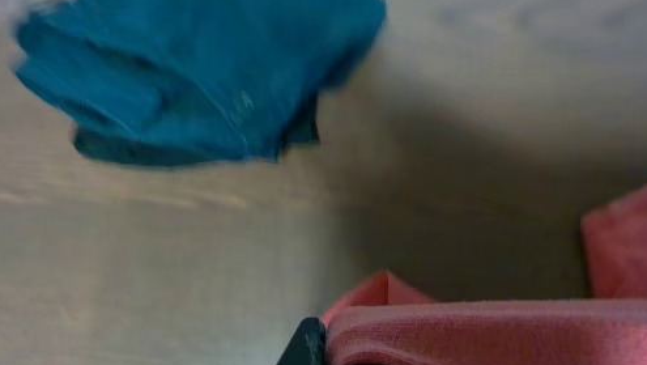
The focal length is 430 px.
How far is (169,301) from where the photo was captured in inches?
15.93

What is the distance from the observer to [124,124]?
35.5 centimetres

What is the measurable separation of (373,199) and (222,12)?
0.759 ft

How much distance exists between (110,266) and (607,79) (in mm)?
571

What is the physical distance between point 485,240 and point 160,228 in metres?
0.325

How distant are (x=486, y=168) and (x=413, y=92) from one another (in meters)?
0.117

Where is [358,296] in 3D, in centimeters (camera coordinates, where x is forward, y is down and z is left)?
(39.1, 10.5, -3.3)

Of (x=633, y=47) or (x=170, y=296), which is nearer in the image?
(x=170, y=296)

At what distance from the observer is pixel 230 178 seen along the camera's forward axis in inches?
17.63

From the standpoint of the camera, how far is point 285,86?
14.56 inches

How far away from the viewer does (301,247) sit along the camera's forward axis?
0.418m

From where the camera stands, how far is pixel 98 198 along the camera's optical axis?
0.446m

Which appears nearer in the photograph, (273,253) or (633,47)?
(273,253)

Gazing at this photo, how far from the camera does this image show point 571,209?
1.378 ft

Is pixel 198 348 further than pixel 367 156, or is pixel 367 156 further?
pixel 367 156

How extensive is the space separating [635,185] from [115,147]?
541 mm

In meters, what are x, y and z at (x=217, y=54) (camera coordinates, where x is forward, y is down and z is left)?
(0.371, -0.111, 0.092)

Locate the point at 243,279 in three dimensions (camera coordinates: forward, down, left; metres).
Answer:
(0.410, 0.093, 0.077)

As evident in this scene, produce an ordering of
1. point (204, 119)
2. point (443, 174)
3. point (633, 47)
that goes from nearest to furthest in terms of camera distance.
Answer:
point (204, 119), point (443, 174), point (633, 47)

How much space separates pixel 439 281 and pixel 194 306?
23.4 cm

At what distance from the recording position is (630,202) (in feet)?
1.367

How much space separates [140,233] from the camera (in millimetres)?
430

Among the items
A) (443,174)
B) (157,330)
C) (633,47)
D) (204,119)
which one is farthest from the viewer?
(633,47)
